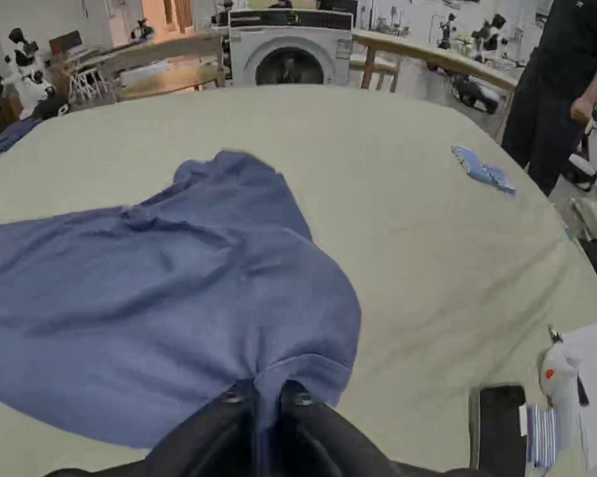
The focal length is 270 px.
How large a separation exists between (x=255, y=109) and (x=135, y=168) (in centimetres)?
35.0

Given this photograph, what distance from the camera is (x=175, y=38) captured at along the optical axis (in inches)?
42.05

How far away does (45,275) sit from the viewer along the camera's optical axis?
0.232 meters

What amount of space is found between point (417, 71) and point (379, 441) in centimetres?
619.1

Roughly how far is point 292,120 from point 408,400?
583 mm

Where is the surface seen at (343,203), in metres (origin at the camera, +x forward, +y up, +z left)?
(0.388, 0.051, -0.066)

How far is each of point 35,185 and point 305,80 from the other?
50.90 inches

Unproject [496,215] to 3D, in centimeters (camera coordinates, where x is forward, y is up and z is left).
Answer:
(41.7, 5.1, -36.6)

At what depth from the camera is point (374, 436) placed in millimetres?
184

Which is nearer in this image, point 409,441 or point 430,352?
point 409,441

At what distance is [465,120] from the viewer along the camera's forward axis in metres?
0.808

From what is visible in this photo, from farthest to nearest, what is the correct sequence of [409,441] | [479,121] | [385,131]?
[479,121], [385,131], [409,441]

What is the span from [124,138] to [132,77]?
11.348 feet

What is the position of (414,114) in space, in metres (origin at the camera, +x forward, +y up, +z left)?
(0.730, 0.377, -0.356)

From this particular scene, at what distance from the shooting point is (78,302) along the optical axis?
224mm

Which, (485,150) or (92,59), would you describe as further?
(92,59)

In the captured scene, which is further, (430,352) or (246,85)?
(246,85)

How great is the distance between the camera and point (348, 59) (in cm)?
116.9

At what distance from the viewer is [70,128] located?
0.632 m

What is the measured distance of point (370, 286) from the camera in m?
0.291

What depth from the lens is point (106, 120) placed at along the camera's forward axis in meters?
0.640

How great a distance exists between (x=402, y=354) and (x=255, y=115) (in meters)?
0.588

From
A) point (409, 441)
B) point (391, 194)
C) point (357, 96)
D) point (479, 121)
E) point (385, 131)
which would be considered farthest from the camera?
point (479, 121)
